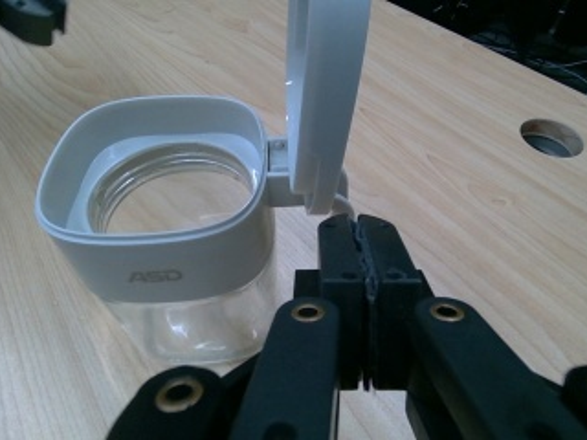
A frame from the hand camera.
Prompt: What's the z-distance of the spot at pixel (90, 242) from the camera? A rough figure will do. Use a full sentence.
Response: The spot at pixel (90, 242) appears at a camera distance of 0.12 m.

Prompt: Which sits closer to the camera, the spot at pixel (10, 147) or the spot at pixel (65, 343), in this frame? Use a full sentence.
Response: Measured from the camera, the closer of the spot at pixel (10, 147) and the spot at pixel (65, 343) is the spot at pixel (65, 343).

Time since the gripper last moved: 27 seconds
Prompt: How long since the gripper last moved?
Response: 27 seconds

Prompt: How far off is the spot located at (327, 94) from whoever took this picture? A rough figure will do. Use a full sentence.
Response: From the viewpoint of this photo, the spot located at (327, 94) is 0.09 m away.

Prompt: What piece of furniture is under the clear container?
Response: table

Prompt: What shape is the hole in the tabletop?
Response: round

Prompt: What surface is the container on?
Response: a light wood-grain table

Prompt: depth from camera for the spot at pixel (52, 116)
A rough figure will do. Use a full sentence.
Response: The distance between the lens and the spot at pixel (52, 116) is 0.33 m.

